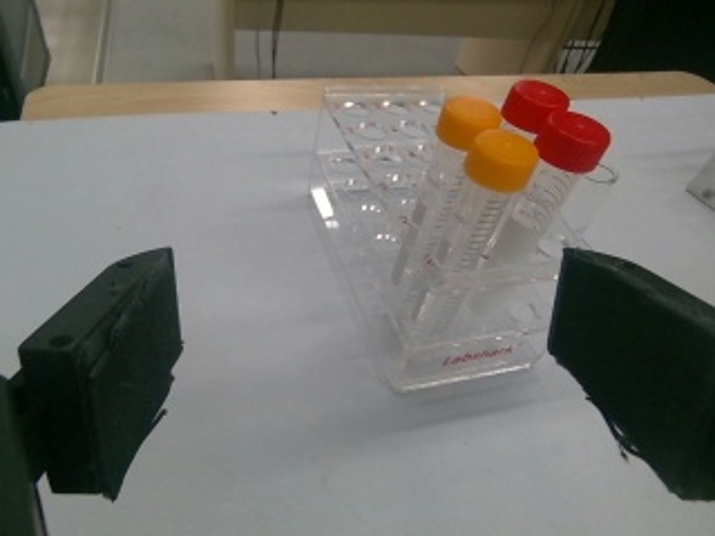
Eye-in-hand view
Q: How wide do my fingers need to spread to hold the orange cap near (501, 161)?
A: 0.021 m
